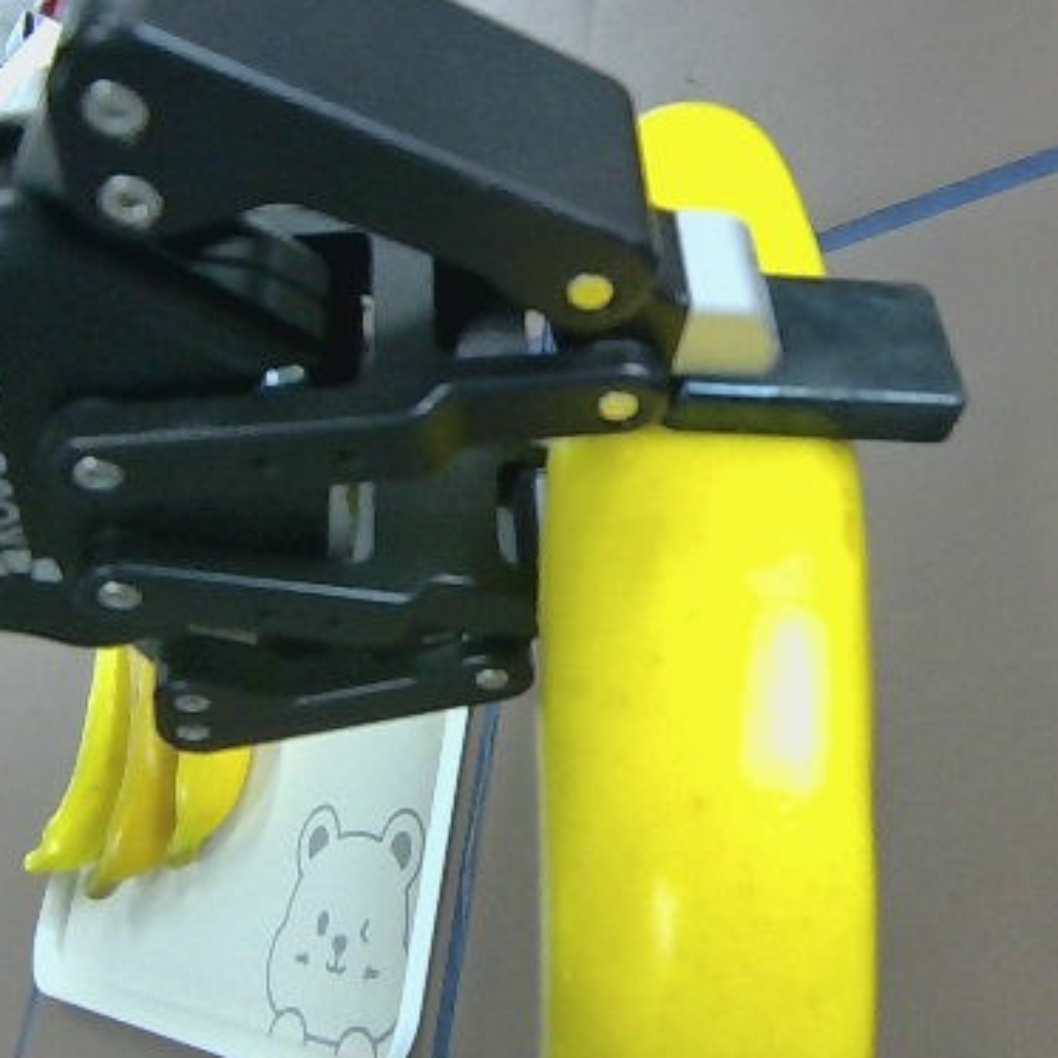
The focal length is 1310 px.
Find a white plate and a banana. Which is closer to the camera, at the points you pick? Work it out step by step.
White plate: at (273, 957), depth: about 59.2 cm
Banana: at (72, 838), depth: about 74.0 cm
Depths: 59.2 < 74.0
Closer: white plate
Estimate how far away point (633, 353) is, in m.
0.158
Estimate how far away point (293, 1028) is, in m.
0.561
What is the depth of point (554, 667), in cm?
17.1
